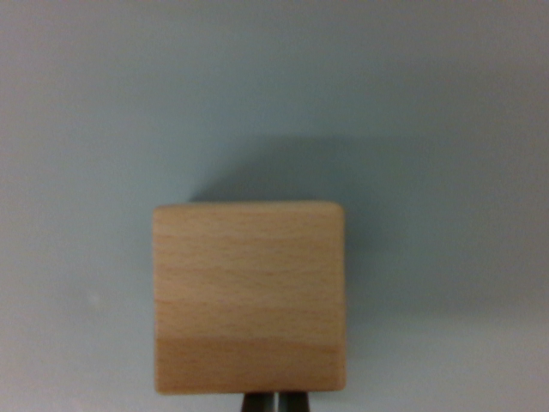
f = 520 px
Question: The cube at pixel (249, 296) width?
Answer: 4.3 cm

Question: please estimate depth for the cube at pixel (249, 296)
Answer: 11.8 cm

